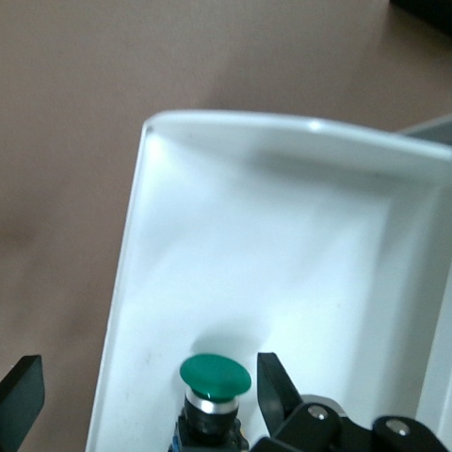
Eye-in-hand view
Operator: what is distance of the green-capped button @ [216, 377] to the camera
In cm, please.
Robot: 19 centimetres
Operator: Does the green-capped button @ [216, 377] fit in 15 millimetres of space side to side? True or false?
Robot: false
